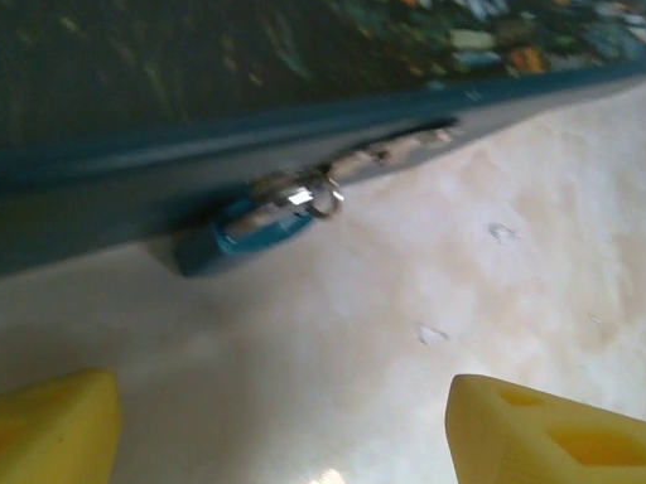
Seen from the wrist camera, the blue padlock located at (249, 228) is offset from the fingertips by 7 millimeters to the left.
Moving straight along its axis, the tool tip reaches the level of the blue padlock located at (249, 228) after 11 millimeters.
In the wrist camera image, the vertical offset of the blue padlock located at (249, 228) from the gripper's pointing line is 30 millimeters up.
